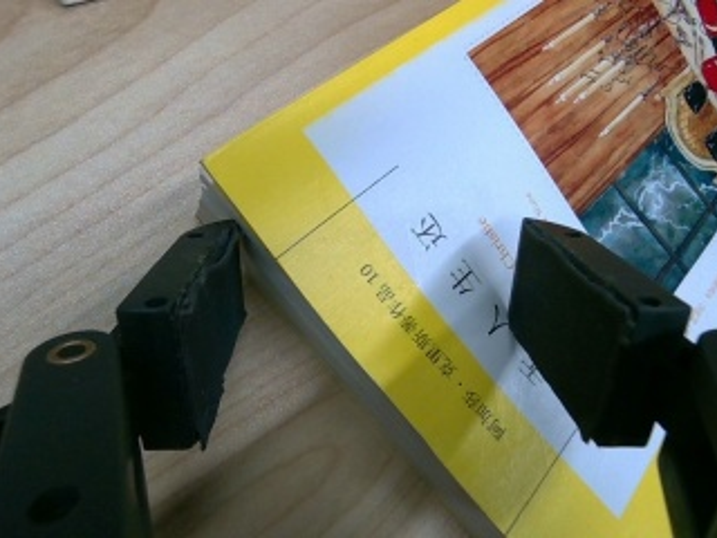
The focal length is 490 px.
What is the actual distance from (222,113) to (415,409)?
0.09m

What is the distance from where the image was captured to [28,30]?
0.11m

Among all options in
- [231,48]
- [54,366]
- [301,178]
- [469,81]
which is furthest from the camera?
[231,48]

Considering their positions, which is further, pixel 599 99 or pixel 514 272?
pixel 599 99

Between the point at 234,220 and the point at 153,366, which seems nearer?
the point at 153,366

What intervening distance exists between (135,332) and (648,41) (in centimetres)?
15.9

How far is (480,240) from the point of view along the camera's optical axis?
0.331 feet

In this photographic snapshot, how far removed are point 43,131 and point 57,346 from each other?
0.220 ft

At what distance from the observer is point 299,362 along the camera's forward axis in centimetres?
11.0

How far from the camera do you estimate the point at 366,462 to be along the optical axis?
0.355 ft

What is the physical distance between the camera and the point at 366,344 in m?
0.09

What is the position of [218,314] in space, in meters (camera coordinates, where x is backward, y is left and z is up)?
(-0.079, 0.023, -0.008)

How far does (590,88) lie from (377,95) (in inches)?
2.56

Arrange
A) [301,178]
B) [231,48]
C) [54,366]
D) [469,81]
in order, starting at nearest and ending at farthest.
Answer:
[54,366] → [301,178] → [469,81] → [231,48]

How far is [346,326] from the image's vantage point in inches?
3.35

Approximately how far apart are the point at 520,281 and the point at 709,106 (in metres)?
0.11

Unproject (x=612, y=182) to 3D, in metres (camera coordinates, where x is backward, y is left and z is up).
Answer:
(-0.123, -0.064, 0.022)

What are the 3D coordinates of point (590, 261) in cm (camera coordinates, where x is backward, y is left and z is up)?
(-8.1, -3.8, 0.1)

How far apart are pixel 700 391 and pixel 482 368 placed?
3.6cm

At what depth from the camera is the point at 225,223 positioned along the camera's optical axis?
8.8 centimetres

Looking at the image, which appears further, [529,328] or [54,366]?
[529,328]

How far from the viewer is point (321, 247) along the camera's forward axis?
8.6cm

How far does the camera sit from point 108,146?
11.0 cm
